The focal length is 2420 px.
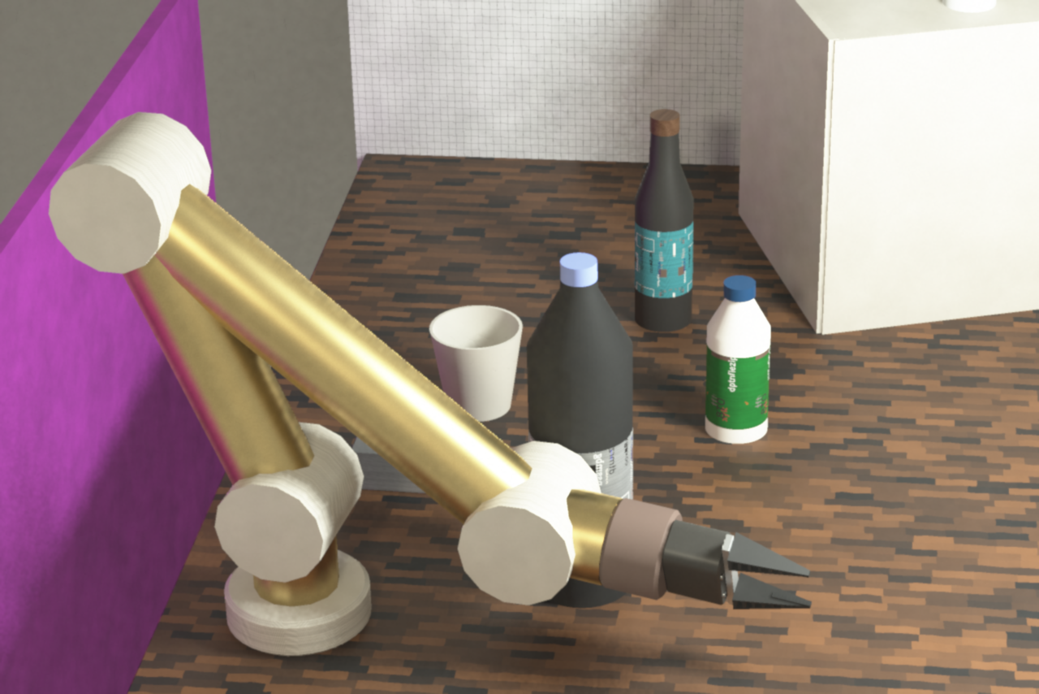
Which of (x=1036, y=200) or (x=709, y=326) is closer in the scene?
(x=709, y=326)

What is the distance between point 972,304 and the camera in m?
2.51

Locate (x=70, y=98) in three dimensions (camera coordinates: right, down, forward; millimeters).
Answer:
(-876, -483, 4710)

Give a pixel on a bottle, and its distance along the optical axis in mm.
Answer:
(737, 366), 2268 mm

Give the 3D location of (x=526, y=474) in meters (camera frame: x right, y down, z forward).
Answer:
(0.006, 0.103, 1.953)

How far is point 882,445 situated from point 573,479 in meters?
0.45

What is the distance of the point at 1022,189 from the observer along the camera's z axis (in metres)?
2.46

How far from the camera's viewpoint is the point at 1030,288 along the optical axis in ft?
8.26

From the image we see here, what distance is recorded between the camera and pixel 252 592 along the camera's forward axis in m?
2.04

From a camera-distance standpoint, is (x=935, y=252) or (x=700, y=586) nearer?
(x=700, y=586)

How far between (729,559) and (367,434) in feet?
1.00

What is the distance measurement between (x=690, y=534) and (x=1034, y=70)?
0.74 metres

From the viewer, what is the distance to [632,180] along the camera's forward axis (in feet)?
9.30

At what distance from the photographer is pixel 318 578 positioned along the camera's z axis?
2022 mm

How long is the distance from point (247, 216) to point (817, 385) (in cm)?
199.9

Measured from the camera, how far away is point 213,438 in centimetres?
197.1

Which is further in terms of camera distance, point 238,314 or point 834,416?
point 834,416

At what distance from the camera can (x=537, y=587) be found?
1.95 meters
